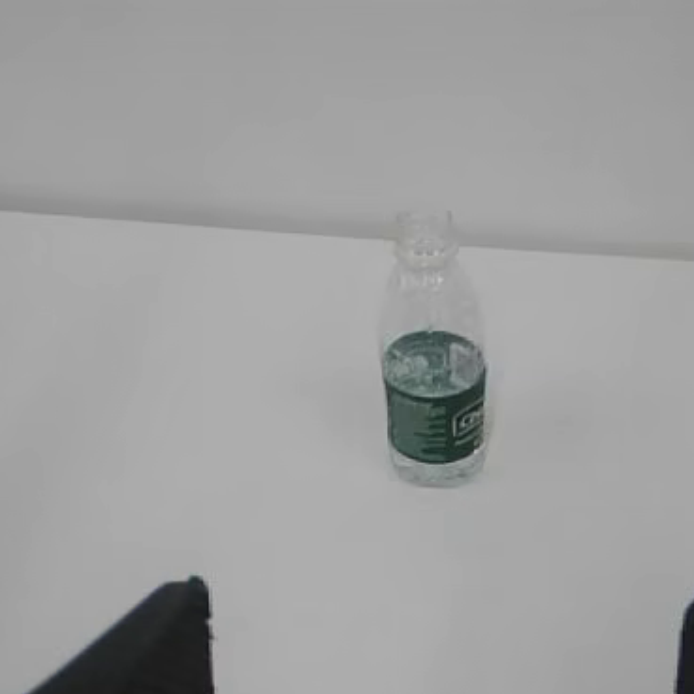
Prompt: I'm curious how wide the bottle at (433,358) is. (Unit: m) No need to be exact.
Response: approx. 0.05 m

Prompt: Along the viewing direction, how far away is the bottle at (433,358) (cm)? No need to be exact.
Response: approx. 49 cm

